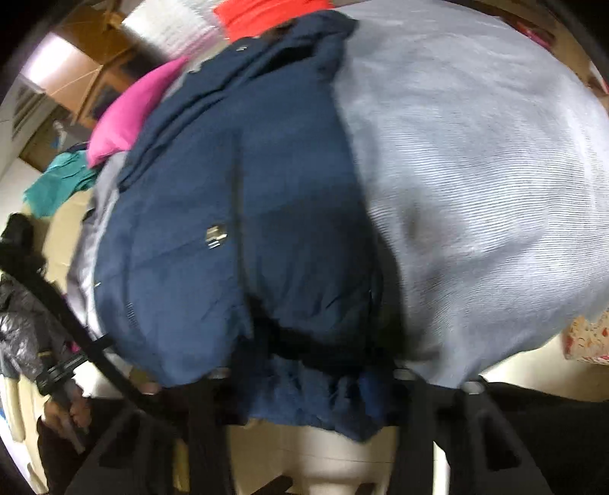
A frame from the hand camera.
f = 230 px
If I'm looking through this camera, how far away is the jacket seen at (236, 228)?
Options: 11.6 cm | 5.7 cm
11.6 cm
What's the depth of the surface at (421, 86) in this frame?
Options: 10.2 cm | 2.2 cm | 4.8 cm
10.2 cm
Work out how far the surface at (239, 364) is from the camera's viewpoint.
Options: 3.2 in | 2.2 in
3.2 in
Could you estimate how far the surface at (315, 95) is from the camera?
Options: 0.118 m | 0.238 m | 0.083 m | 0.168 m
0.118 m
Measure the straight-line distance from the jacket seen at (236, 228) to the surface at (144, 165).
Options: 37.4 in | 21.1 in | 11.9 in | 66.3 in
11.9 in
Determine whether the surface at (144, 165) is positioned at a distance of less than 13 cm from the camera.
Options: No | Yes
No
